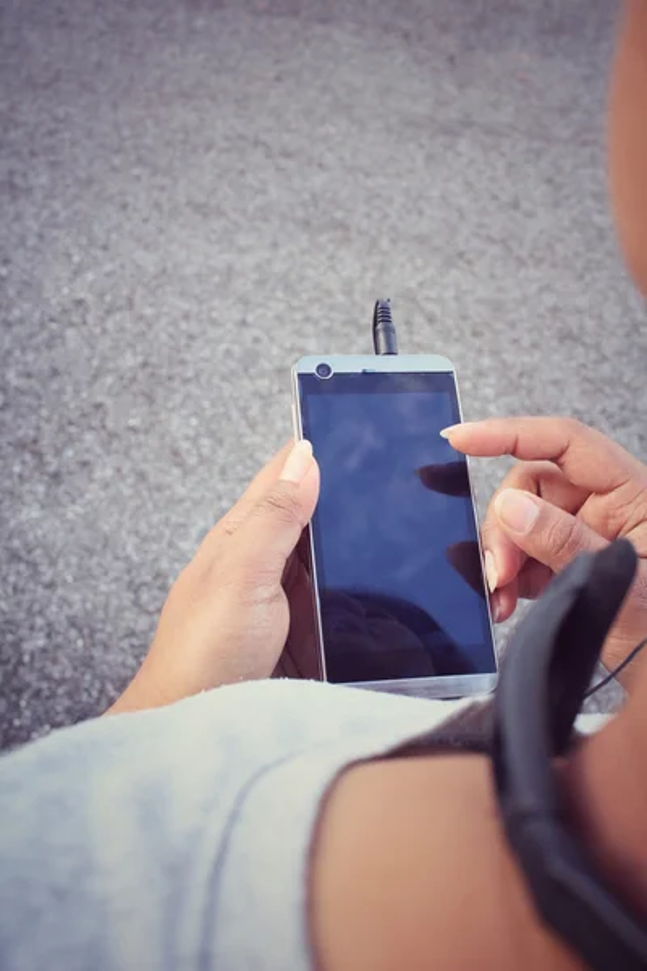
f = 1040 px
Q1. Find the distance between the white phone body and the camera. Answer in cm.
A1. 42.9cm.

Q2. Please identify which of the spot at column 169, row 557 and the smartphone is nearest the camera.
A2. The smartphone.

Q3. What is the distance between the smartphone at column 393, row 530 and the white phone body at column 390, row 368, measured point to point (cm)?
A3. 6.8cm.

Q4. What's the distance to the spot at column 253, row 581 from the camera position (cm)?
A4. 38.8cm.

